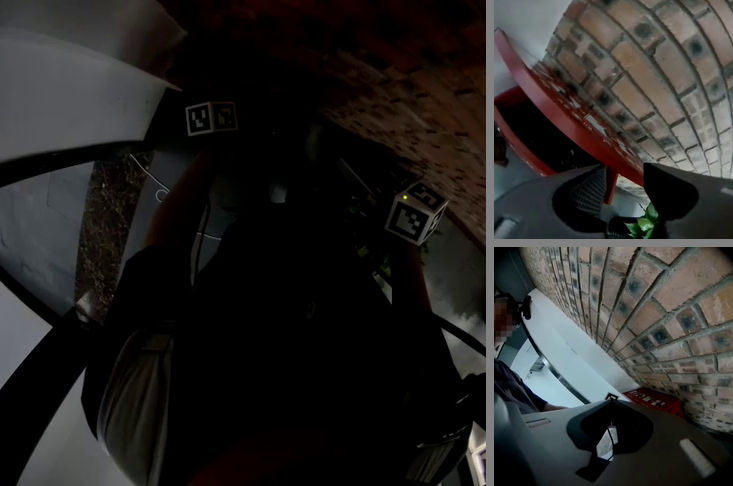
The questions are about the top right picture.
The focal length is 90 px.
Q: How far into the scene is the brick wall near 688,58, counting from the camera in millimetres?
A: about 126 mm
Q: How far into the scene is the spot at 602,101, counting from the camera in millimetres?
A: about 253 mm
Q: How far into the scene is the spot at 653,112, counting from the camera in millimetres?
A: about 219 mm
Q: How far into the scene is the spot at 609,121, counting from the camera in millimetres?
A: about 284 mm
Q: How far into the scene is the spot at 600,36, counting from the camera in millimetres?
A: about 163 mm
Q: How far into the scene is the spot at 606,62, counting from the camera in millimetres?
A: about 193 mm
